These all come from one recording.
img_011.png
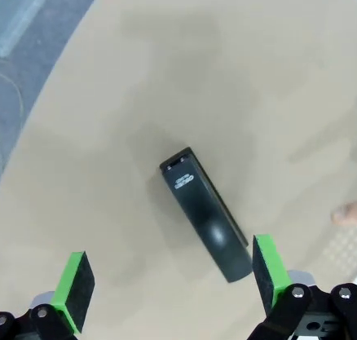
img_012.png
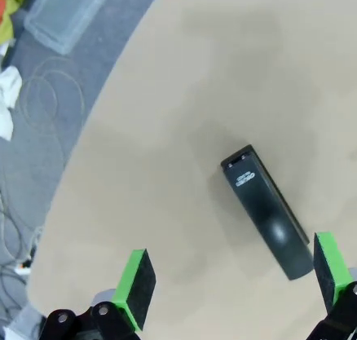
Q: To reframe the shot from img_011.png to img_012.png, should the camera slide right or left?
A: left
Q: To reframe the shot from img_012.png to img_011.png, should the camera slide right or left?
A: right
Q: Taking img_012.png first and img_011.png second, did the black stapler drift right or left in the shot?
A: left
